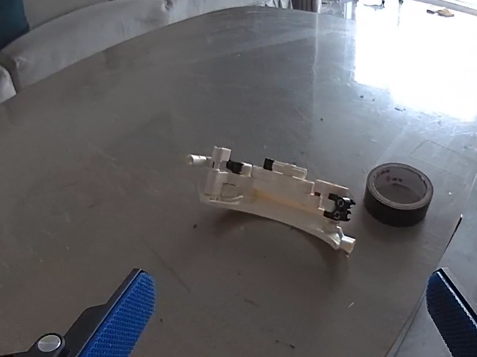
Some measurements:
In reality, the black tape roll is 1.8 inches wide.
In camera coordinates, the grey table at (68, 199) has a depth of 9.6 inches.
